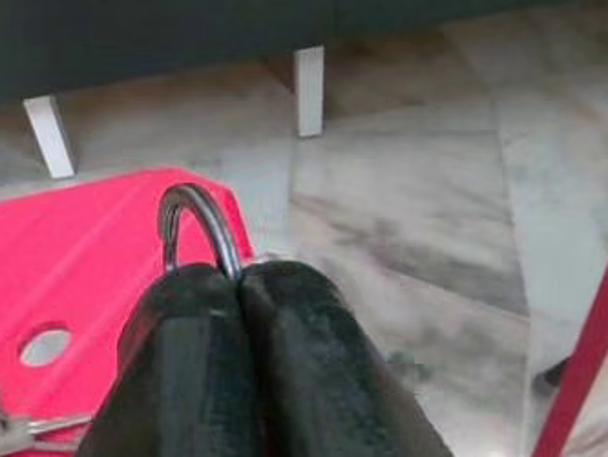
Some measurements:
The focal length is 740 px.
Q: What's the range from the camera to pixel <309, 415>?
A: 6.2 centimeters
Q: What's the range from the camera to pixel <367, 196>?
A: 110.9 centimeters
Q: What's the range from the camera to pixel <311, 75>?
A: 111.5 centimeters
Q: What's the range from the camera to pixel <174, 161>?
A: 117.3 centimeters
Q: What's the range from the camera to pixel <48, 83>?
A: 93.1 centimeters
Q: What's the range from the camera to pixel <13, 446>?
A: 33.6 centimeters
